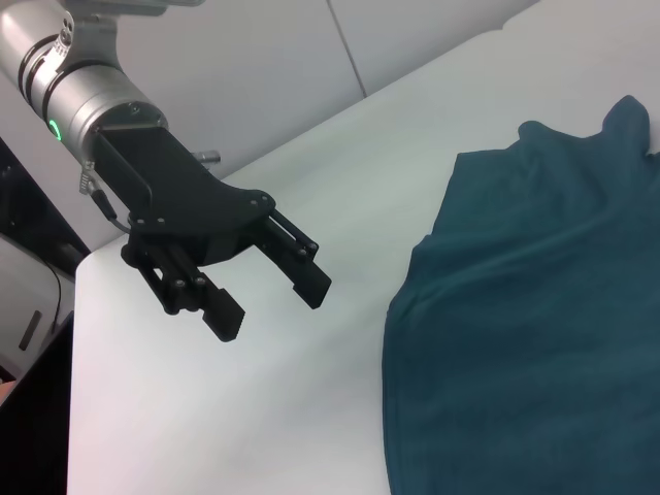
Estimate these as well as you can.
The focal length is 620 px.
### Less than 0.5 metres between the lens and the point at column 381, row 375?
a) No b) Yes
b

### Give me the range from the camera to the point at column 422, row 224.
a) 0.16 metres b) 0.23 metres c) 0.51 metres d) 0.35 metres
c

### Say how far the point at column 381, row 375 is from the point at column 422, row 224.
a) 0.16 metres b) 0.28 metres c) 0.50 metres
a

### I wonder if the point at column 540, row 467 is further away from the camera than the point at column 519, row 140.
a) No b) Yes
a

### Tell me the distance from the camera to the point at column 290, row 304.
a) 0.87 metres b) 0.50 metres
b

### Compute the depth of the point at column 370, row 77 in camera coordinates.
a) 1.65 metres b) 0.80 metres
b

